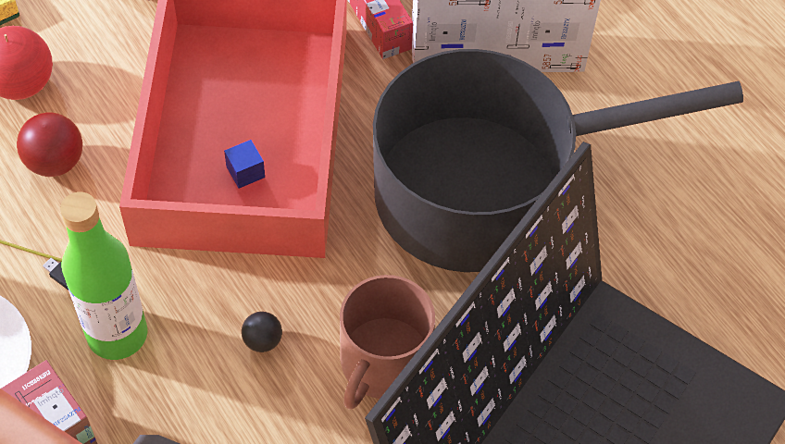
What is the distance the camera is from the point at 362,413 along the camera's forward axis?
4.434 feet

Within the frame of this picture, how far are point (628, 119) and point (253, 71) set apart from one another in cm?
42.5

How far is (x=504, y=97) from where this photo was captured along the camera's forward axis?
1490 mm

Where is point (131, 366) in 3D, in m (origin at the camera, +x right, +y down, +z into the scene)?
(-0.253, 0.140, 1.371)

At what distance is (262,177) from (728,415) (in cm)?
52.9

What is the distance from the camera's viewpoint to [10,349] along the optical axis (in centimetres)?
136.3

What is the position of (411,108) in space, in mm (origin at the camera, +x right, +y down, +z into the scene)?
(20, -119, 1486)

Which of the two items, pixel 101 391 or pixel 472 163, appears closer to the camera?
pixel 101 391

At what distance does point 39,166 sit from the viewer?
144.3 cm

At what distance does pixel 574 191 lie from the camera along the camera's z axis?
1.277 m

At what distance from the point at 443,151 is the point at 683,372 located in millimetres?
347

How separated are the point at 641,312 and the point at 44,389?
0.578 m

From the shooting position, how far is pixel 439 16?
1.483m

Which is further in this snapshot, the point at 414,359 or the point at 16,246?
the point at 16,246

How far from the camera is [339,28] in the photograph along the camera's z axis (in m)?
1.503

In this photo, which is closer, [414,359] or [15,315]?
[414,359]

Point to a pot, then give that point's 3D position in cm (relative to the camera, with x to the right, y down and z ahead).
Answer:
(485, 148), at (9.9, -7.9, 151.2)

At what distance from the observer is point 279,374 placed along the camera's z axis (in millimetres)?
1371

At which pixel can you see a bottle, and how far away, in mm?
(101, 282), 1253 mm
